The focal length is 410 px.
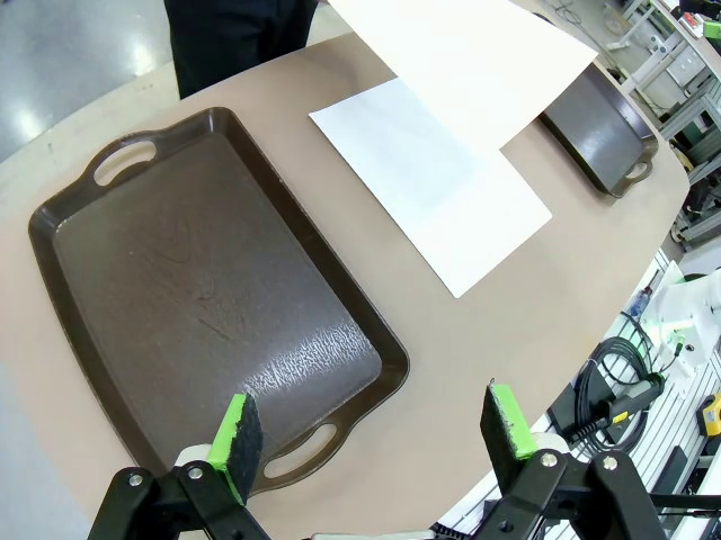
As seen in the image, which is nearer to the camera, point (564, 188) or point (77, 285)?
point (77, 285)

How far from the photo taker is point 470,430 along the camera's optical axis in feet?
1.379

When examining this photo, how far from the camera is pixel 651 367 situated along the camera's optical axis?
26.52 inches

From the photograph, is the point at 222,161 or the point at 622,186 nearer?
the point at 222,161

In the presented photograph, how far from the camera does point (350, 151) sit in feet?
1.628

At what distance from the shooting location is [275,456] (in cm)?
36.5

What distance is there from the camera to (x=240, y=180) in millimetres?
448

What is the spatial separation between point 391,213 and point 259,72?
0.900 feet

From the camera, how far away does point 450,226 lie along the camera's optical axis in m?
0.493

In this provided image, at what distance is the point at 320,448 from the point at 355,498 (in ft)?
0.223

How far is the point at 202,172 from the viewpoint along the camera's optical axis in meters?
0.442

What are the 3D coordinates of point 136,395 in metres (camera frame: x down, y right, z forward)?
(0.124, -0.221, 0.355)

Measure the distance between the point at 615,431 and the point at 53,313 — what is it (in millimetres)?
873

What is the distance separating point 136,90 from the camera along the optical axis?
147.0 cm

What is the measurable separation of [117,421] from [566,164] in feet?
2.294

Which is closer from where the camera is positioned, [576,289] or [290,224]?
[290,224]

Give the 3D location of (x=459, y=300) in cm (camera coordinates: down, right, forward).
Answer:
(3.4, 11.9, 46.6)
